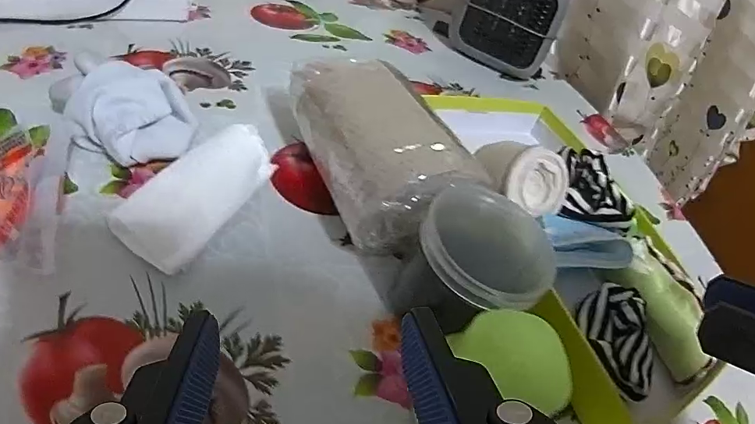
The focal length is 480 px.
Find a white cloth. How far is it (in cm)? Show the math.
Pixel: (171, 218)
Endpoints: (170, 164), (223, 225)
Apparent size = √((223 - 170)² + (225 - 164)²) = 81 px
True size ≈ 4.4 cm
Depth = focal length · true size / apparent size = 480 · 4.4 / 81 = 26.1 cm
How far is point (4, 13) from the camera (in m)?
0.374
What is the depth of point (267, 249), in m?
0.258
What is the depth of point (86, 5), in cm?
39.5
